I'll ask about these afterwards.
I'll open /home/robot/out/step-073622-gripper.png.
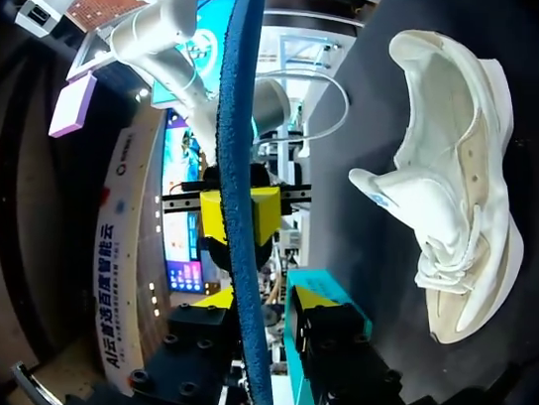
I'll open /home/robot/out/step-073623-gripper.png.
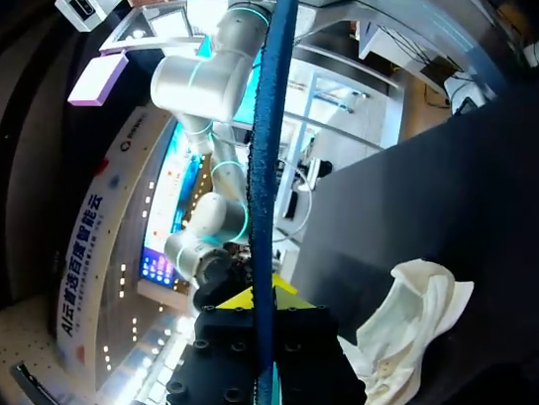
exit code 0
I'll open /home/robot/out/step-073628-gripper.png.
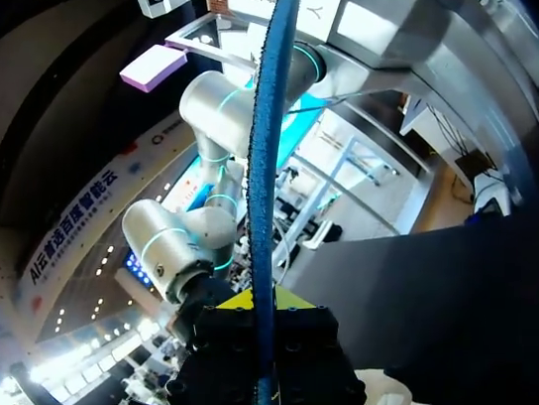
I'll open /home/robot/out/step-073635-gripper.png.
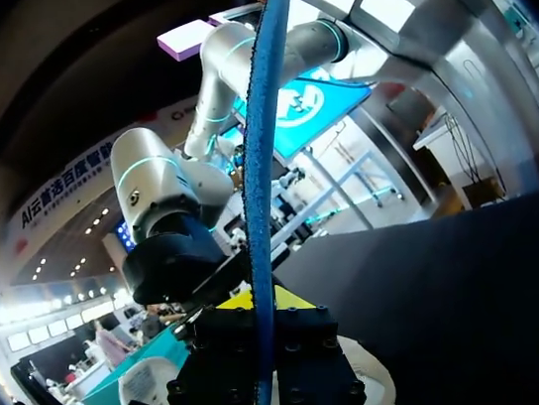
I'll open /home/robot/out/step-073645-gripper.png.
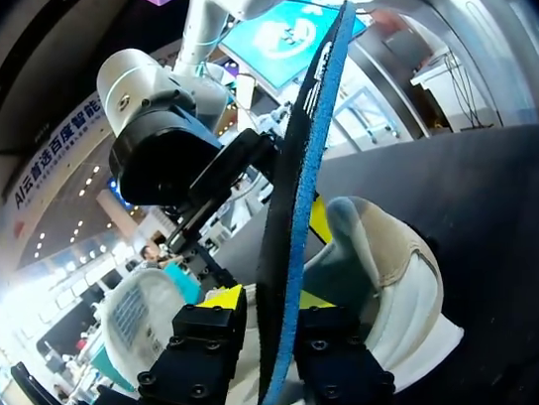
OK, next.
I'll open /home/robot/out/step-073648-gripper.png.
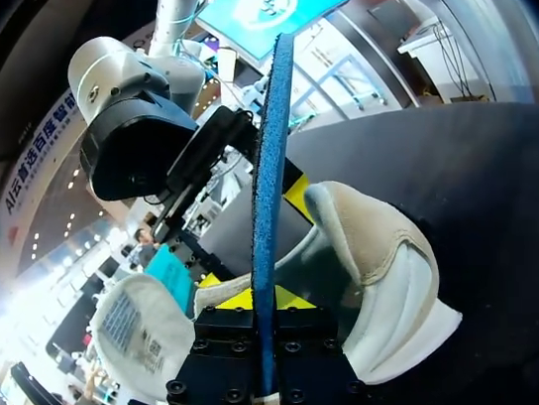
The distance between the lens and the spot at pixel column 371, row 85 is 2.096 m.
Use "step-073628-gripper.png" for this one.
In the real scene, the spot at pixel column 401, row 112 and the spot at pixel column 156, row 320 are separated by 7.291 m, point to point.
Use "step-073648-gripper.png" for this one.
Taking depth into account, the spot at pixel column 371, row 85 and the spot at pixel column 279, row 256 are 2.670 m apart.
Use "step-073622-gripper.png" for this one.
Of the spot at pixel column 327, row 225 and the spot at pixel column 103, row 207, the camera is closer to the spot at pixel column 327, row 225.
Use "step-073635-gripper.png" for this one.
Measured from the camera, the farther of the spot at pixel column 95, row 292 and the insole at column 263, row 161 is the spot at pixel column 95, row 292.
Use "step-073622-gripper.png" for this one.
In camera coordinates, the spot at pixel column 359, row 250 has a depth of 0.451 m.
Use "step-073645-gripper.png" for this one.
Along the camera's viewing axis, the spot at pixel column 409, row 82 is 1.346 m out.
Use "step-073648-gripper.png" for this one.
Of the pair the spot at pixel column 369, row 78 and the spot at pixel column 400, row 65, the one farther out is the spot at pixel column 369, row 78.
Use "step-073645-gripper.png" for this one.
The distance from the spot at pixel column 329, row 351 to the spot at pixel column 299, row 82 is 1.558 m.
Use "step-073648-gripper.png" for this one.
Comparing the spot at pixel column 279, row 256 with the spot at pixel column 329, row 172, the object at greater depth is the spot at pixel column 329, row 172.
